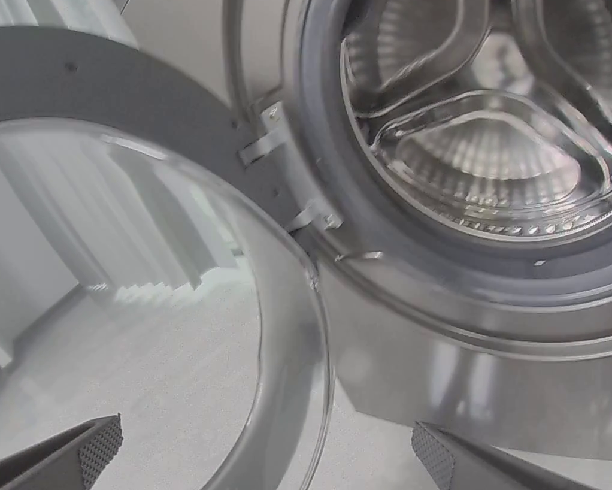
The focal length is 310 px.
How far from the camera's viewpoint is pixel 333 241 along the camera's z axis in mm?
283

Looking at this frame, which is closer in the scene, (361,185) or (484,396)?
(361,185)

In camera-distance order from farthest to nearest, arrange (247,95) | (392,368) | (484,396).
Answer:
(392,368) > (484,396) > (247,95)

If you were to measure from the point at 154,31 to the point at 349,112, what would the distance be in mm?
218

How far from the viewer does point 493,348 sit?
270 millimetres

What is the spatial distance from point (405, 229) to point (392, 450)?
0.398 metres

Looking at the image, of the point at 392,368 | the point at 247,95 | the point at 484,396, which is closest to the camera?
the point at 247,95

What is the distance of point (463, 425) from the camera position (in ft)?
1.208

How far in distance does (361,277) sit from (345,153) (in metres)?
0.111

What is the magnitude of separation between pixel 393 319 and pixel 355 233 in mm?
110

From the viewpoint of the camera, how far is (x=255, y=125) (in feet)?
0.909

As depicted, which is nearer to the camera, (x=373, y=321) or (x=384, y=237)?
(x=384, y=237)

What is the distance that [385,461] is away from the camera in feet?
1.448

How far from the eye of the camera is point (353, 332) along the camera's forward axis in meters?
0.371

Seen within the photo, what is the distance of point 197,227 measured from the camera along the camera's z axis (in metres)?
1.283

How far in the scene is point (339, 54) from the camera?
0.718 feet

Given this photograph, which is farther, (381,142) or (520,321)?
(381,142)

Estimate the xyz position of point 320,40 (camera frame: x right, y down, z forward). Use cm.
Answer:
(1.4, -14.4, 20.1)

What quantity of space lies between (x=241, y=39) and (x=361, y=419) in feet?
1.973

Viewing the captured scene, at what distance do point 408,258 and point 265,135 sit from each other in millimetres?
161

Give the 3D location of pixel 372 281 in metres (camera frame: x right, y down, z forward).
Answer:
(0.062, 0.033, 0.288)

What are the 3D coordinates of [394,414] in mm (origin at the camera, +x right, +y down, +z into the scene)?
(145, 262, 447)

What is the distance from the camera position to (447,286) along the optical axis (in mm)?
254
